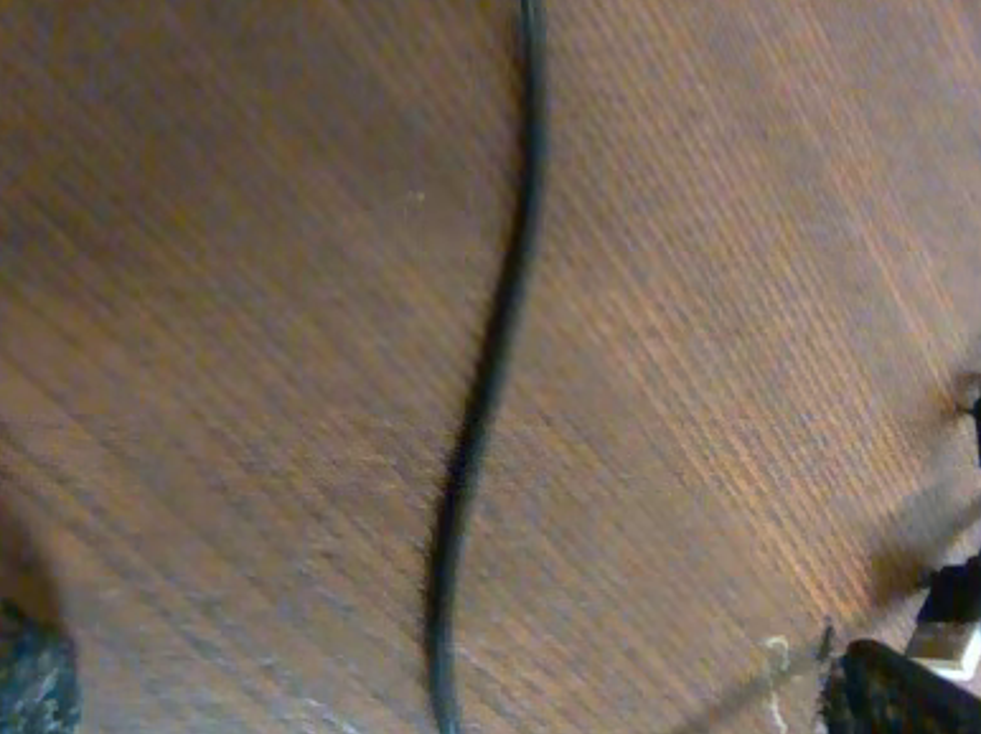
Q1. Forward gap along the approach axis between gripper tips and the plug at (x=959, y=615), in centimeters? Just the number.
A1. 6.5

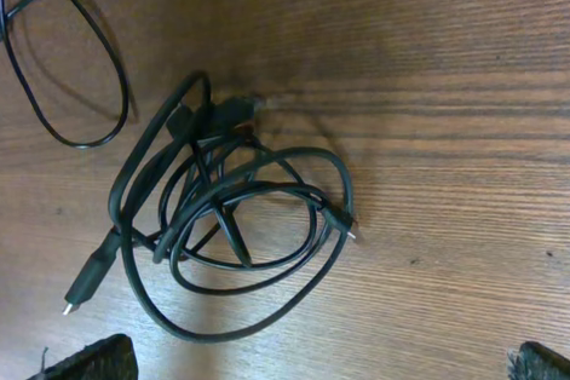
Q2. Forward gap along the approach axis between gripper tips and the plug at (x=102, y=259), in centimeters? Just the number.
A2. 6.7

